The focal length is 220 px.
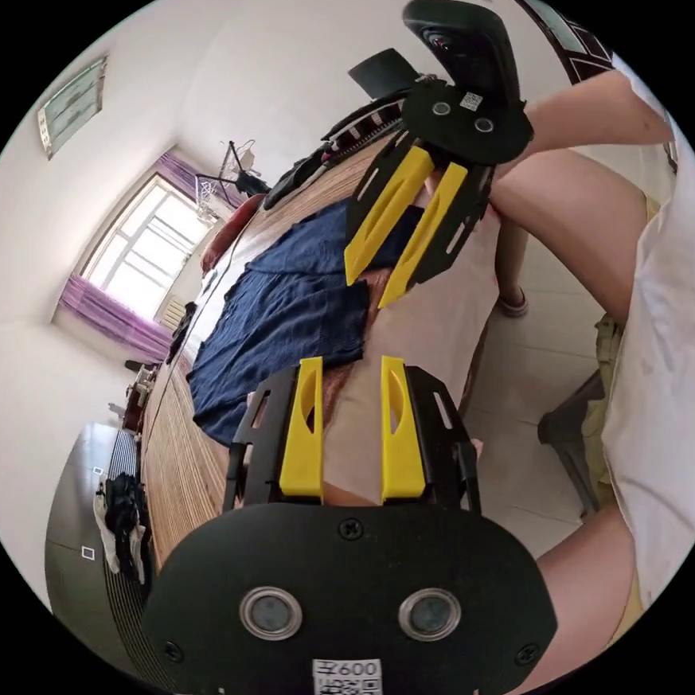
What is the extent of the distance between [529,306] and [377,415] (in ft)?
3.281

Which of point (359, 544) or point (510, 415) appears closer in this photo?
point (359, 544)

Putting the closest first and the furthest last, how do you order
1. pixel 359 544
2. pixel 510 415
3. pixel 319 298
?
pixel 359 544
pixel 319 298
pixel 510 415

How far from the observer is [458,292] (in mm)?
313

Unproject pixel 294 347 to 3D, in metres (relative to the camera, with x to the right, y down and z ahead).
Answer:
(-0.087, -0.001, 0.360)

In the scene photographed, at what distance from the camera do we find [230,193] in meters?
3.624

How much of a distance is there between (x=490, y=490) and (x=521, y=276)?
0.962 meters

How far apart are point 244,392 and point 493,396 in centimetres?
87.8

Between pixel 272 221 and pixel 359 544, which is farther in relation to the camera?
pixel 272 221

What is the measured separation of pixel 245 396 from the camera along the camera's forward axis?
0.381 m

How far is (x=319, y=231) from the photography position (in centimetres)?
53.4

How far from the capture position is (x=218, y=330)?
78.4 centimetres

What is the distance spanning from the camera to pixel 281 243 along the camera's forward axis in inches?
28.77

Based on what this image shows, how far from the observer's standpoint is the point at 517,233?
17.99 inches

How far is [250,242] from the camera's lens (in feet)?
3.547

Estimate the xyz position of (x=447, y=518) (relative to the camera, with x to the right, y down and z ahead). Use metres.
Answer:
(0.026, 0.044, 0.045)

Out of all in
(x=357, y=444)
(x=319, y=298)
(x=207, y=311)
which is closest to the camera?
(x=357, y=444)

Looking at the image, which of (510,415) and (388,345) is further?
(510,415)

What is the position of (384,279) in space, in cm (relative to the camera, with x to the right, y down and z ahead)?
(5.2, -9.7, 31.1)

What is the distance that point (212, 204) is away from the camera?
3.373 meters

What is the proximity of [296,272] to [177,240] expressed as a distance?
228.80 inches

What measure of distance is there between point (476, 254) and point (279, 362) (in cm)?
38.7

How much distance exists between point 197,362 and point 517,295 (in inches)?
51.90
